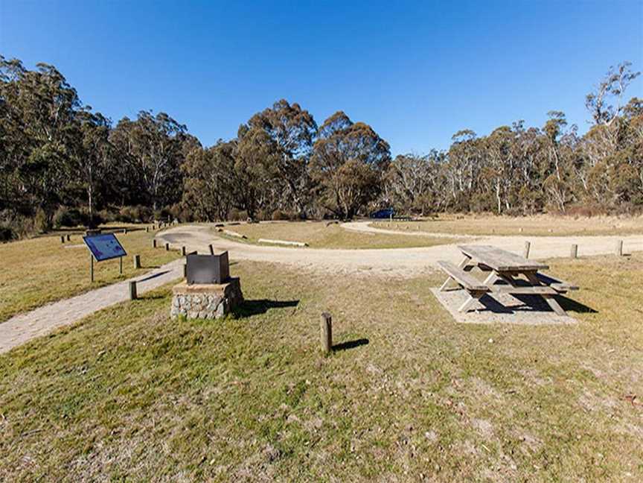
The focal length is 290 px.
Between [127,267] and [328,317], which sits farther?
[127,267]

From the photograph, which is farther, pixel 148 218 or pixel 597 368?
pixel 148 218

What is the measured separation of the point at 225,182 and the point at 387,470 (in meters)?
40.5

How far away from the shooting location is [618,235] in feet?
48.5

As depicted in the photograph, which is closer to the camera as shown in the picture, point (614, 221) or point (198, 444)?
point (198, 444)

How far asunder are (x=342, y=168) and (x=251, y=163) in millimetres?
11212

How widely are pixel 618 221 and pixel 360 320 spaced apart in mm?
27199

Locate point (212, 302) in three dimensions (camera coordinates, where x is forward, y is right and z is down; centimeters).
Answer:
(520, -195, 109)

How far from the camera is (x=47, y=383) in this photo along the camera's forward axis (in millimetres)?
3512

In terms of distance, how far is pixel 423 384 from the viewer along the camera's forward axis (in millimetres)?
3299

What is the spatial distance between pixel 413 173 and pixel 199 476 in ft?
196

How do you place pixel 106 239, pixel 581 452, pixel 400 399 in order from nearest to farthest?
pixel 581 452 < pixel 400 399 < pixel 106 239

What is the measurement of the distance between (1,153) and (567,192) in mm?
60992

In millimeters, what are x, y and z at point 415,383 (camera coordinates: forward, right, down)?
(3318, 1075, 1619)

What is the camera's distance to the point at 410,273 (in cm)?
833

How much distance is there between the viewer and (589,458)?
2.29 m

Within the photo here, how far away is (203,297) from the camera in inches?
205

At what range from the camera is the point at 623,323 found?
4766 mm

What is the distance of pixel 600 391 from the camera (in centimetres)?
308

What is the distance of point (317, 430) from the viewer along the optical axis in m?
2.67

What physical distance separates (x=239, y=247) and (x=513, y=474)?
14.4 metres

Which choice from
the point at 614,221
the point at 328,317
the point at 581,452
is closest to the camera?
the point at 581,452

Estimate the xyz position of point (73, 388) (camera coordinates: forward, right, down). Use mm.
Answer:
(3396, -2900, 1718)
